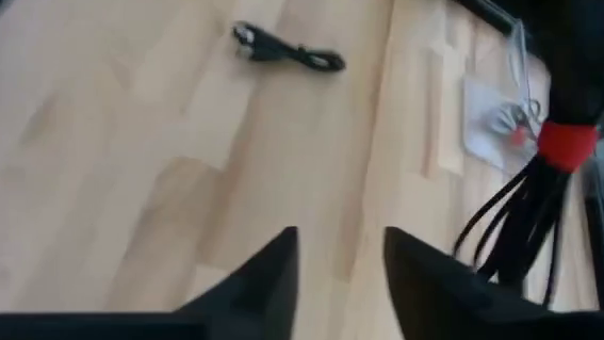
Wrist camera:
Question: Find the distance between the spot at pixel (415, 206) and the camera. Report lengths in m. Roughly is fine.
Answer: ~0.37 m

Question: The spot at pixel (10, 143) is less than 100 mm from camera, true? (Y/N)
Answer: N

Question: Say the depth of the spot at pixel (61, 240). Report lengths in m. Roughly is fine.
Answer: ~0.24 m

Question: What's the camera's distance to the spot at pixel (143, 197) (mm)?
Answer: ~267 mm

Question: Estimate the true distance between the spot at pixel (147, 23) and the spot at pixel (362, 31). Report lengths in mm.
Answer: ~247 mm

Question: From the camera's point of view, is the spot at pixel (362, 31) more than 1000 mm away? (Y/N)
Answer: N

